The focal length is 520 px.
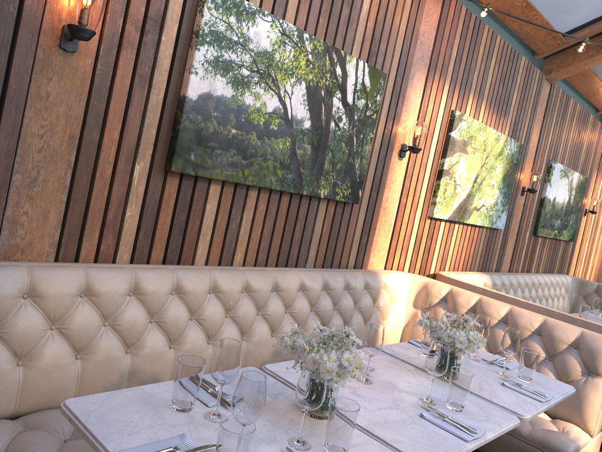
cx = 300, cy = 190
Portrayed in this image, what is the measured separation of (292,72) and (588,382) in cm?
270

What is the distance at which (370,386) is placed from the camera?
2170 millimetres

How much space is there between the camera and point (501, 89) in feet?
17.7

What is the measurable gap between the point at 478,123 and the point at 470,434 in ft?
12.0

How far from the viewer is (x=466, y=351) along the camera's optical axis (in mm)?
2395

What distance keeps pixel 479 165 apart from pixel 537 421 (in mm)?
2650

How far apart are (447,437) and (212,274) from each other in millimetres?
1504

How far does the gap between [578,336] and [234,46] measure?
2893 millimetres

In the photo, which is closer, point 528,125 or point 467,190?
point 467,190

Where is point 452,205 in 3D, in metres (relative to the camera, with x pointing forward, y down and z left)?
(4.96, 0.14, -1.45)

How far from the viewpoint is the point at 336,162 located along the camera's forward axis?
3.62 m

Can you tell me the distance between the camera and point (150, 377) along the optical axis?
98.4 inches

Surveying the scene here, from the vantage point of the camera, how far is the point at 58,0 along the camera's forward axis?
2242mm

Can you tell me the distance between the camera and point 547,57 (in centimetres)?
616

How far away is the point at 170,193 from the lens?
279cm

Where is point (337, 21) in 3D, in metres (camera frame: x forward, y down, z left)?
(3.47, -1.13, -0.24)

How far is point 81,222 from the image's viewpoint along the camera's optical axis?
2469mm

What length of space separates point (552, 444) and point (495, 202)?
308cm

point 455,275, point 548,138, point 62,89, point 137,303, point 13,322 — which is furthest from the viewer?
point 548,138

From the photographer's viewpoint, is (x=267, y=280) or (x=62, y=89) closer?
(x=62, y=89)

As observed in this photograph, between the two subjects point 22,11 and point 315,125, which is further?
point 315,125

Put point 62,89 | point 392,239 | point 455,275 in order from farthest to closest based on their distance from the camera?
1. point 455,275
2. point 392,239
3. point 62,89

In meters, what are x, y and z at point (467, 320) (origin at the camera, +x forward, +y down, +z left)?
(2.61, 0.65, -0.83)
